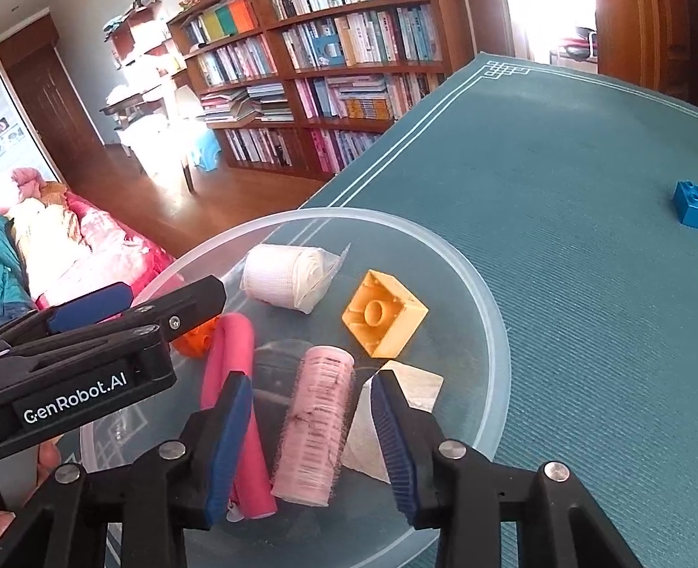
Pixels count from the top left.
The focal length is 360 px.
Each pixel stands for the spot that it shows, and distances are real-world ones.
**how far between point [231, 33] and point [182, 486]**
Around 6.6 feet, point to point.

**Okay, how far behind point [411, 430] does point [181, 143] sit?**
6.6 feet farther.

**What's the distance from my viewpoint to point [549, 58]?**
Estimated at 6.9 feet.

